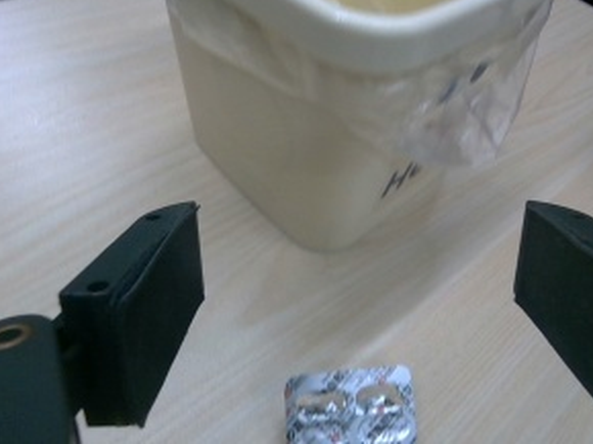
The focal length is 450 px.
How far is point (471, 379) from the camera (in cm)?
22.6
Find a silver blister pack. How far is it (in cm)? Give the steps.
Pixel: (350, 406)
Edges: (287, 405), (414, 405)
Size in pixels = 414 - 287 = 127 px
Real size ~ 5.6 cm
Distance = focal length * real size / size in pixels = 450 * 5.6 / 127 = 19.8 cm
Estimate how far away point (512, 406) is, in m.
0.220
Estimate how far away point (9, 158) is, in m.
0.272
